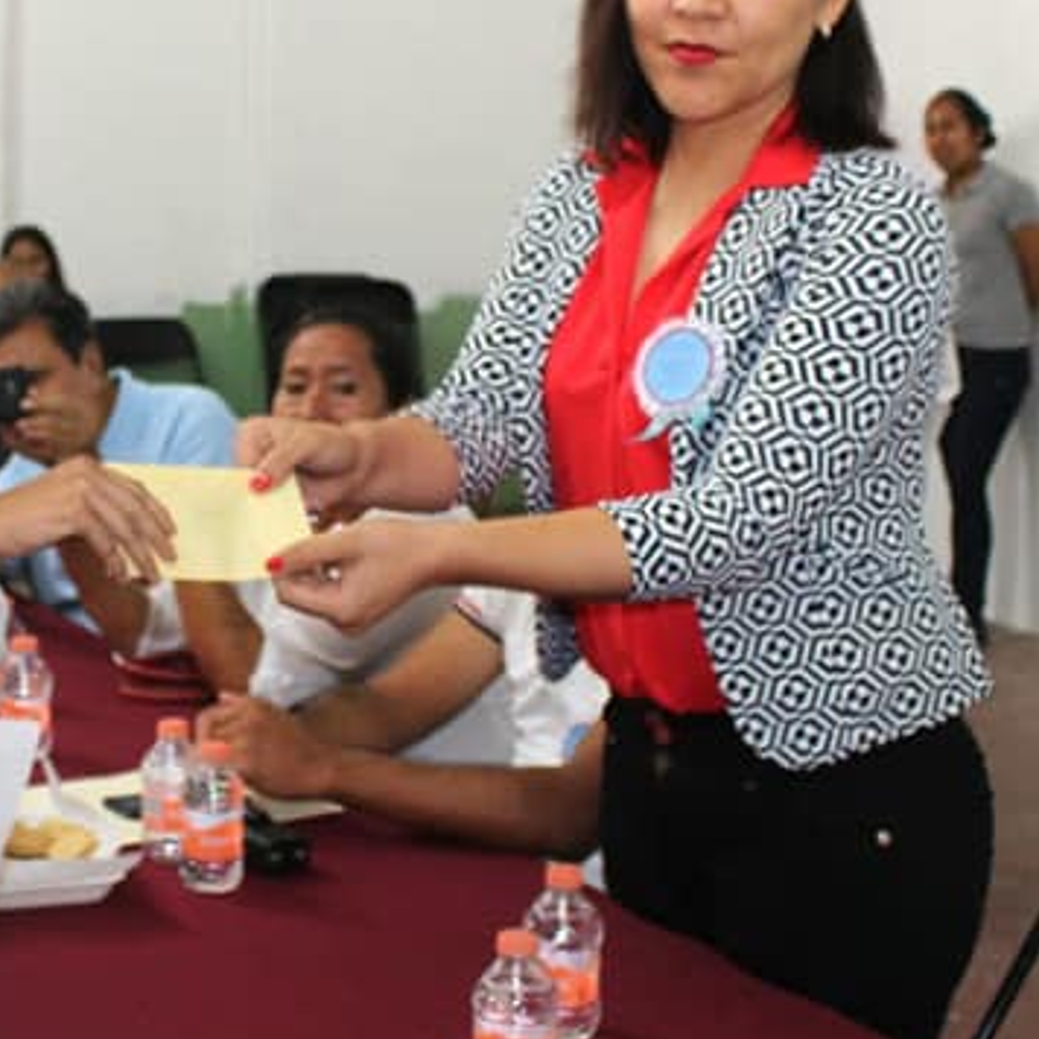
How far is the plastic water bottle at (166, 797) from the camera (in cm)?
206.2
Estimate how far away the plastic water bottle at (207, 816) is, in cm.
193.8
